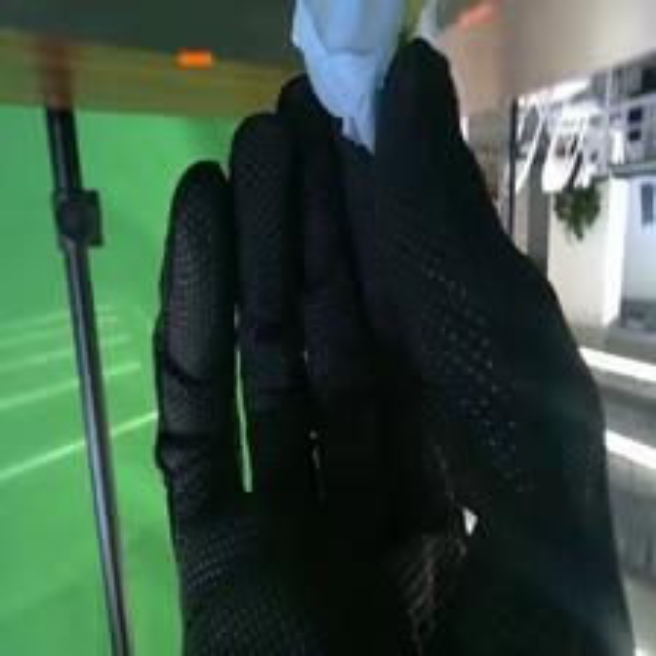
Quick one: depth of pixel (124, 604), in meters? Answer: 0.361 metres.
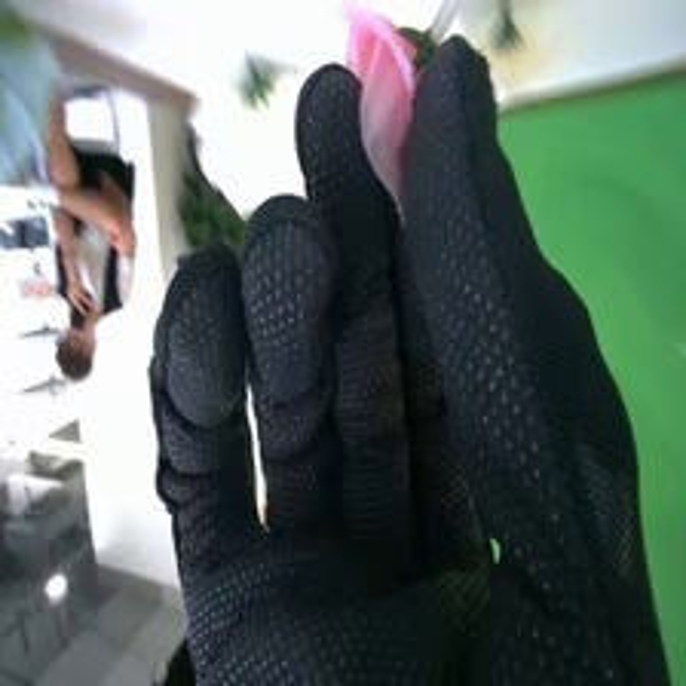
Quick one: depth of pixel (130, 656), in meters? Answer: 2.790 metres.
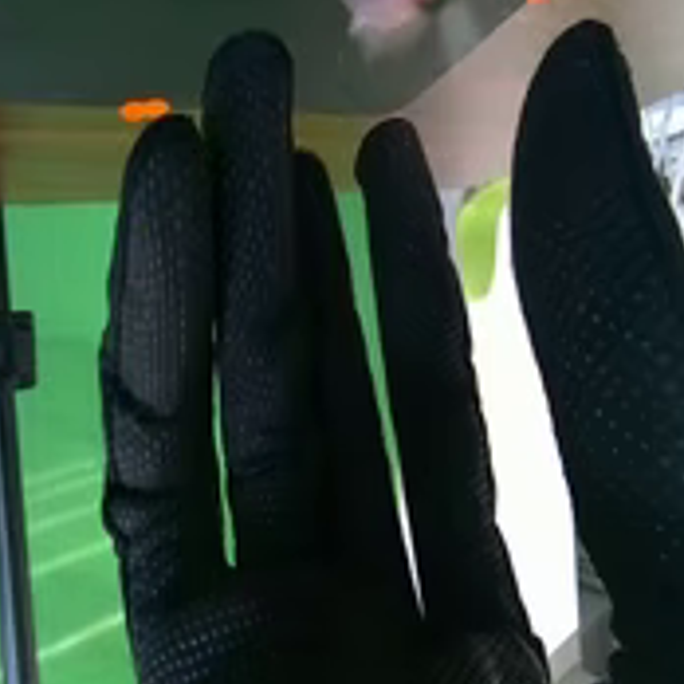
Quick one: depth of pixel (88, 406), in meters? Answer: 1.020 metres.
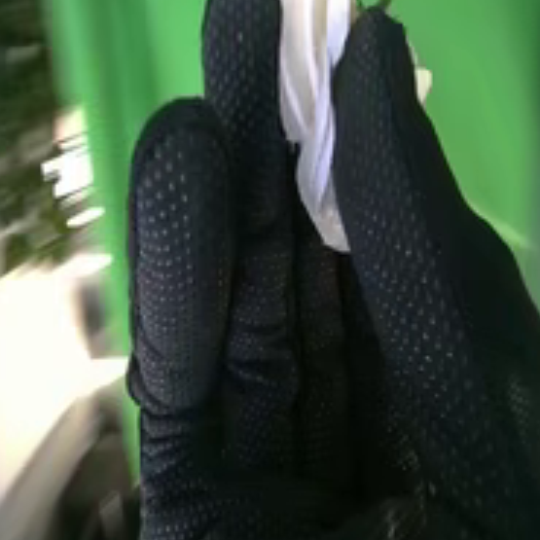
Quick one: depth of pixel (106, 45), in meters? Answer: 1.116 metres.
